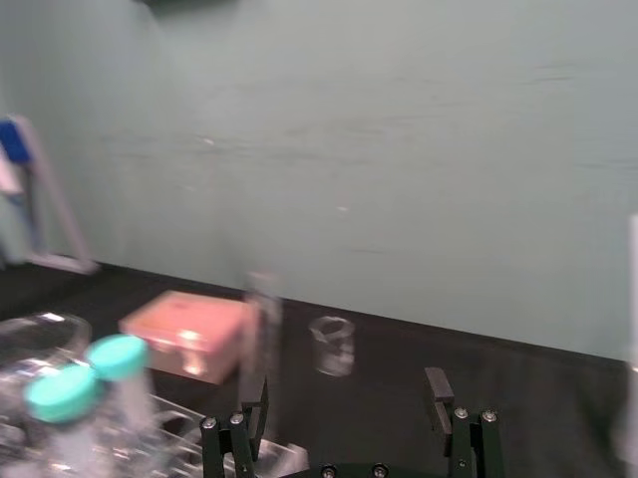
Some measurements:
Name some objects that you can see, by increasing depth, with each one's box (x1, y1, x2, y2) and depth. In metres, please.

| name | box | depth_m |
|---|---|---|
| tube with teal cap | [24, 364, 113, 477] | 0.224 |
| tube with teal cap | [87, 335, 157, 447] | 0.255 |
| pink box | [120, 291, 255, 383] | 0.398 |
| clear glass beaker | [310, 316, 355, 376] | 0.400 |
| white and blue stand | [0, 117, 99, 274] | 0.654 |

